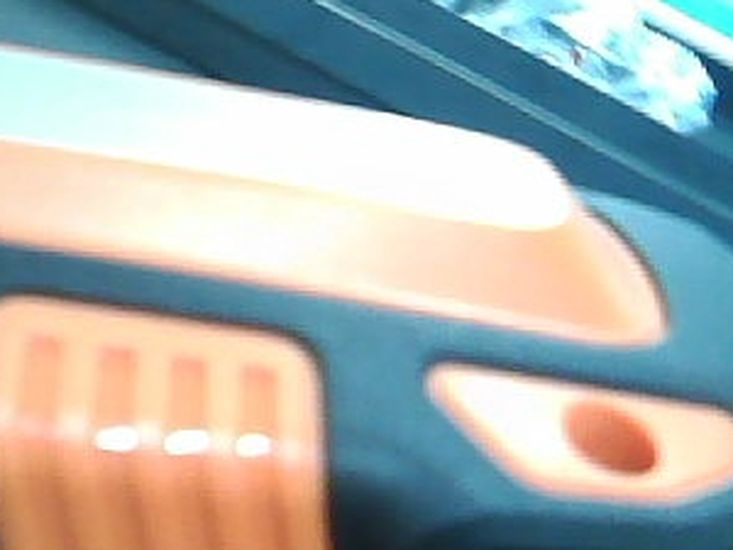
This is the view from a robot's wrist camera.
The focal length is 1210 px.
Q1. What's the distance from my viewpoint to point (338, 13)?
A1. About 77.6 centimeters from the camera.

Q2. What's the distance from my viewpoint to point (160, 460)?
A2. About 6.2 centimeters from the camera.

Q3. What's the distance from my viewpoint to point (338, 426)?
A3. About 6.4 centimeters from the camera.

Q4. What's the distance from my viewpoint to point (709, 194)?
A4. About 101.6 centimeters from the camera.

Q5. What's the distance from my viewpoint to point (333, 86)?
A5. About 79.7 centimeters from the camera.

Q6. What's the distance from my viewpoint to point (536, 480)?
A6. About 6.4 centimeters from the camera.

